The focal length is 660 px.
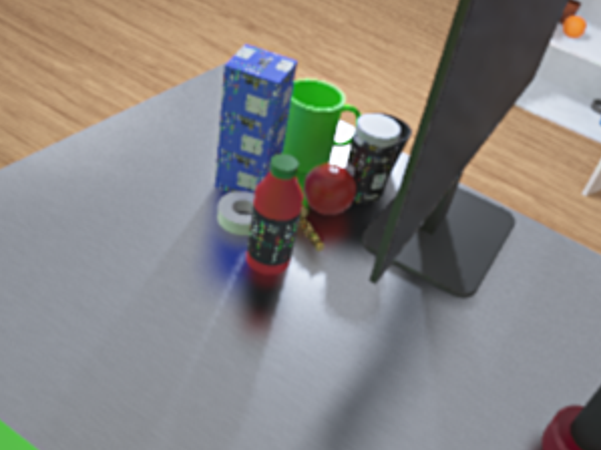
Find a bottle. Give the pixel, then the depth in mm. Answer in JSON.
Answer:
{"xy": [274, 217], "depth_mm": 757}

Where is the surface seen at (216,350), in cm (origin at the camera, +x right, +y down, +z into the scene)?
(-9.1, 13.6, 71.7)

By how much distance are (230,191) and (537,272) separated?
1.445 ft

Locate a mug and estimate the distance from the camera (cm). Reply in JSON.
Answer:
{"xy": [314, 125], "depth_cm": 93.6}

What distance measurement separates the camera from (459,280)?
2.777 feet

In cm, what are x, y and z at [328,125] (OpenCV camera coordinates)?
(4.1, -14.0, 94.3)

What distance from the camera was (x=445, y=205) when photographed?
88.7 centimetres

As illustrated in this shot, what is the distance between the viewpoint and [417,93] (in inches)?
99.32

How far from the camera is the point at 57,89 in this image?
2150mm

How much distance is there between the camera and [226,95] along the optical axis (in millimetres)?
833

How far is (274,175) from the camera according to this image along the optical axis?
73.9 cm

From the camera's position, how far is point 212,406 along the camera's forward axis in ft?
2.17

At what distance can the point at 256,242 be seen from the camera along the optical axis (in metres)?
0.79

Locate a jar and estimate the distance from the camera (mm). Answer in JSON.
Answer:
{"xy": [372, 155], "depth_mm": 893}
